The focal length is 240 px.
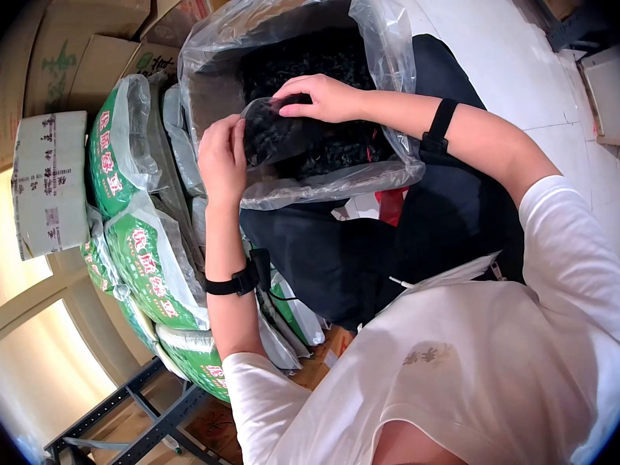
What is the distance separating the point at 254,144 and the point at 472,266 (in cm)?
39.4

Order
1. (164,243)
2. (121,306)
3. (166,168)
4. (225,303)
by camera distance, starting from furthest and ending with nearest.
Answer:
(121,306) → (166,168) → (164,243) → (225,303)

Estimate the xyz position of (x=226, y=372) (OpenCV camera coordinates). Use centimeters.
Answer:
(-12.4, 20.9, 29.4)

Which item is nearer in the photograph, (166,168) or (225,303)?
(225,303)

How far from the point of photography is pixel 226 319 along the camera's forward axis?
12.58 inches

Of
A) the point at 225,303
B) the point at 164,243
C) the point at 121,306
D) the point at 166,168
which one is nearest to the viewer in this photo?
the point at 225,303

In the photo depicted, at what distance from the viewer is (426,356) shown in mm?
214

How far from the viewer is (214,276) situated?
328 millimetres

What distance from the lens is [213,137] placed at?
275mm

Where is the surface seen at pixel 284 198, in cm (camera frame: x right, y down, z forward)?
(-4.9, -6.4, 44.7)

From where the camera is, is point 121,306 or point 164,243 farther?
point 121,306

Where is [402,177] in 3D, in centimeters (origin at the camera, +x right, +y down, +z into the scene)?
(13.9, -8.3, 33.4)

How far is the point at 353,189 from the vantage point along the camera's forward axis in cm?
37.2

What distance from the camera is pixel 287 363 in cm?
77.8

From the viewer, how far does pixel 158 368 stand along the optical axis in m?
1.105

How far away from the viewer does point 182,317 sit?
53.2cm

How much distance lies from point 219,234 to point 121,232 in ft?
1.576

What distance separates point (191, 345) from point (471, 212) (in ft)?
2.452

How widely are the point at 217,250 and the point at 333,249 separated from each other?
0.791ft

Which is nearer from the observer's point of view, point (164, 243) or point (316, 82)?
point (316, 82)

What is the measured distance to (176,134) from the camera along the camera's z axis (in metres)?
0.583

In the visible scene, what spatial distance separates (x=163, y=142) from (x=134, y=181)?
0.148 meters

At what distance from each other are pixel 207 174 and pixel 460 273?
40.1 cm
